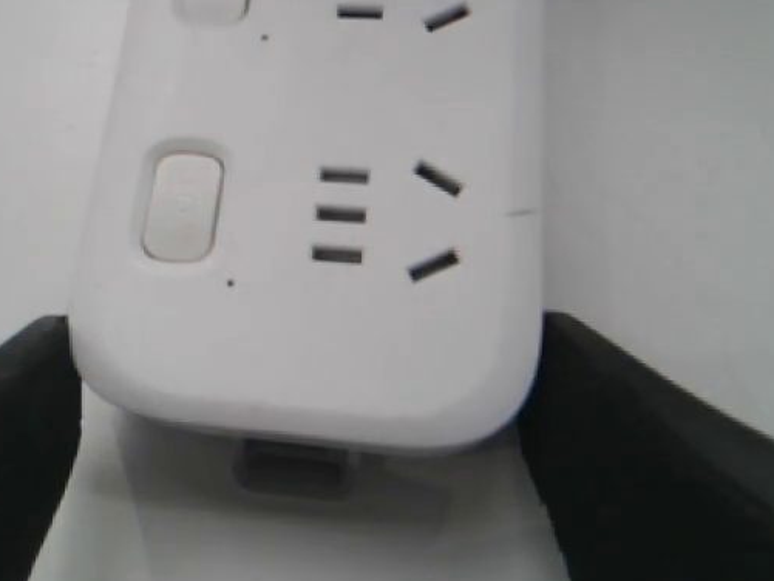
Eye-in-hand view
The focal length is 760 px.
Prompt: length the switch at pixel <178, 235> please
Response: 17 millimetres

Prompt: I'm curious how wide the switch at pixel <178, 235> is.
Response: 11 millimetres

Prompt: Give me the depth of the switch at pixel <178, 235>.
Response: 116 millimetres

